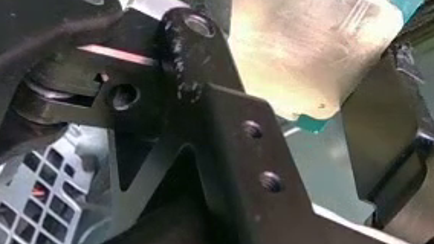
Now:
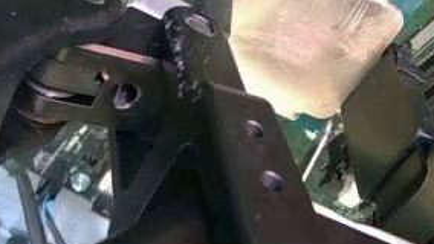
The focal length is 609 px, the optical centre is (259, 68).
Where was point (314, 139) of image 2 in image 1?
hidden
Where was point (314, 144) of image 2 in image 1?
hidden
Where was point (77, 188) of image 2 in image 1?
hidden
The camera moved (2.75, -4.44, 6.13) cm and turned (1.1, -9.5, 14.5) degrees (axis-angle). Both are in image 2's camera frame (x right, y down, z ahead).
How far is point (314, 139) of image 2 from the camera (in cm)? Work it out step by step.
Same point in image 1: hidden, so can't triangulate
Depth by eye ≈ 23.0 cm
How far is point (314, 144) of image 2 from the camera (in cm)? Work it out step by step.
Same point in image 1: hidden, so can't triangulate
Depth by eye ≈ 23.2 cm
